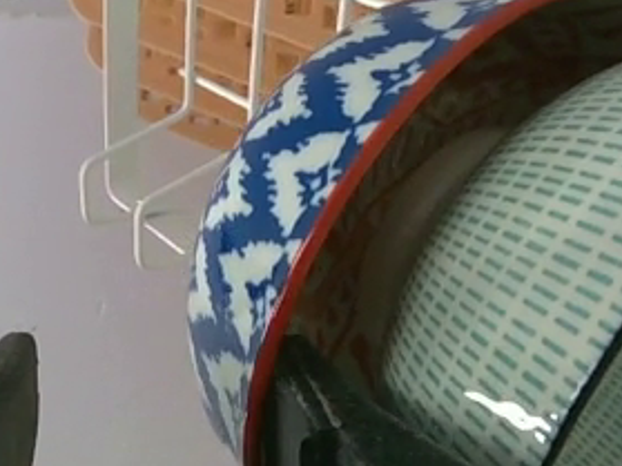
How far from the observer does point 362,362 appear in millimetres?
132

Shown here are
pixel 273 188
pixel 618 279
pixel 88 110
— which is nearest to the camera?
pixel 618 279

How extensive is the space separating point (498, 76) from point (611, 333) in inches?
2.35

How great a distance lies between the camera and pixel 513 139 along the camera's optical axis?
0.416 feet

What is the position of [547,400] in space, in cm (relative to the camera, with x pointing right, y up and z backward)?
(2.6, -1.9, -10.1)

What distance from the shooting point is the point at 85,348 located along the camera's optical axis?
0.668 meters

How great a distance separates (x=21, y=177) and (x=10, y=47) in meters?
0.116

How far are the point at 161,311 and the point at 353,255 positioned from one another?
0.559 metres

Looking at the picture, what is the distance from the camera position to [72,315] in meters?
0.673

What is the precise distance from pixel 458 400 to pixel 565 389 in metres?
0.015

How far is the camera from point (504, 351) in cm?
10.7

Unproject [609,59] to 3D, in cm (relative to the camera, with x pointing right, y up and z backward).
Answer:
(4.9, 2.9, -15.3)

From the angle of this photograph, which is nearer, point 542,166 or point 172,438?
point 542,166

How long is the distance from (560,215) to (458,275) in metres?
0.015

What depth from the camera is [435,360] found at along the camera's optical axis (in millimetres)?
116

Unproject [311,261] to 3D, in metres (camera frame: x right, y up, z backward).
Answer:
(0.000, -0.004, -0.117)

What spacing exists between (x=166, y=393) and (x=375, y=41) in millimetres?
565

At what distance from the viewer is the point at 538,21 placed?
144mm

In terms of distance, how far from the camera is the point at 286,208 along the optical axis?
12.2 centimetres

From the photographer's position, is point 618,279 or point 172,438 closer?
point 618,279

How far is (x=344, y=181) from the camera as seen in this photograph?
116 millimetres

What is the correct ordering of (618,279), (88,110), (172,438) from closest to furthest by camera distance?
(618,279) < (172,438) < (88,110)
